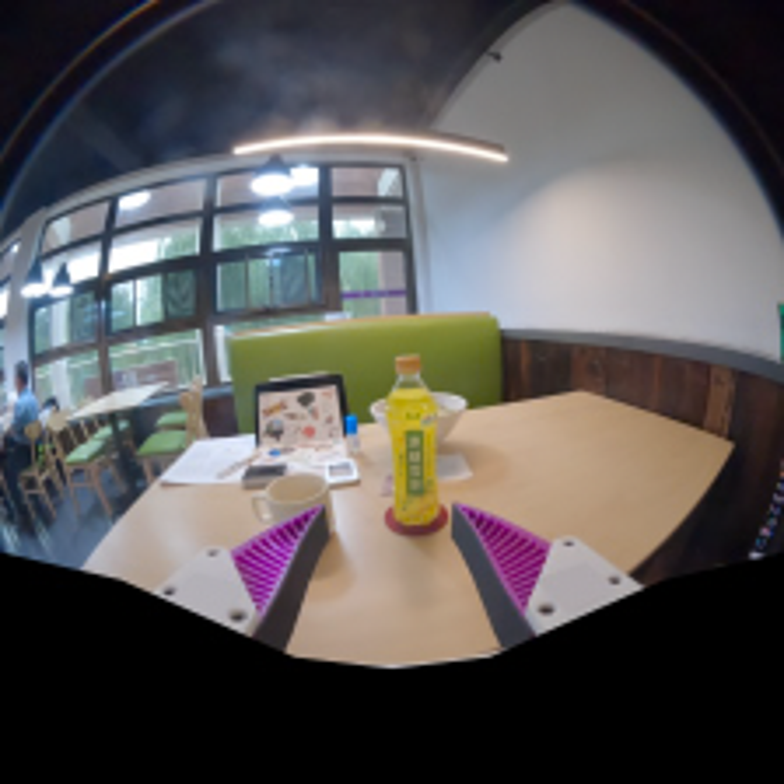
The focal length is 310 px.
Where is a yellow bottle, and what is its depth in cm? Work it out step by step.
Location: (414, 446)
Edges: (394, 440), (436, 438)
Size in the image = √((436 - 394)² + (440 - 438)²) = 42 px
Real size ≈ 5.3 cm
Distance from the camera = focal length · real size / size in the image = 310 · 5.3 / 42 = 39.1 cm
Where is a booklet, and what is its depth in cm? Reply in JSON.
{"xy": [218, 456], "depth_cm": 69.1}
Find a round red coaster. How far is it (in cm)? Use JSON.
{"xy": [418, 530], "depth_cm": 39.5}
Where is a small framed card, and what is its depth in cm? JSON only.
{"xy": [302, 421], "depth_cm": 79.1}
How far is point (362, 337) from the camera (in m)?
1.415
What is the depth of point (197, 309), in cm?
258.9
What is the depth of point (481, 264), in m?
2.058
